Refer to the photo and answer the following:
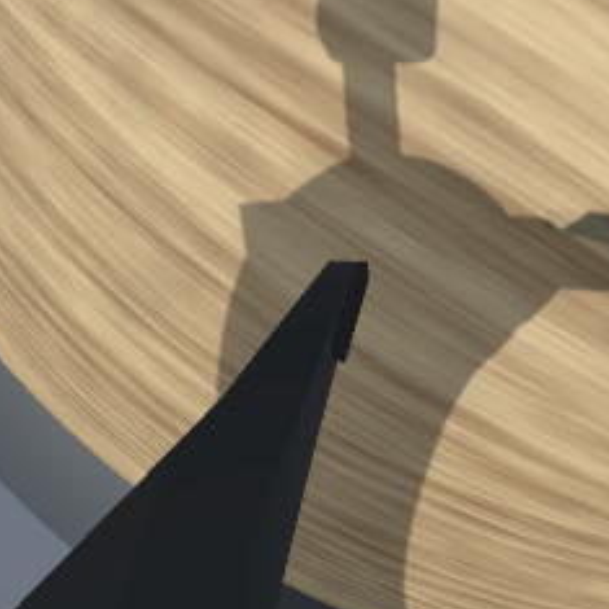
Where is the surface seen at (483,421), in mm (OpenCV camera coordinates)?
(67, 49, 184)

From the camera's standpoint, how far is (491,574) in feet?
0.810

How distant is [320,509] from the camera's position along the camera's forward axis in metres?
0.264

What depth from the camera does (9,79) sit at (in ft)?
0.700

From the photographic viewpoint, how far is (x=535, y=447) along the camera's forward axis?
0.181 m

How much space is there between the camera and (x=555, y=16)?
0.333 ft

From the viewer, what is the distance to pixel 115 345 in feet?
0.873

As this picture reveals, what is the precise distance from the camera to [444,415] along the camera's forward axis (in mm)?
190

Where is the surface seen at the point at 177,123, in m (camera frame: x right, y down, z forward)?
(-0.050, -0.064, 0.174)

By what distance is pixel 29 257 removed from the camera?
272mm

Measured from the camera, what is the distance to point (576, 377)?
6.17 inches
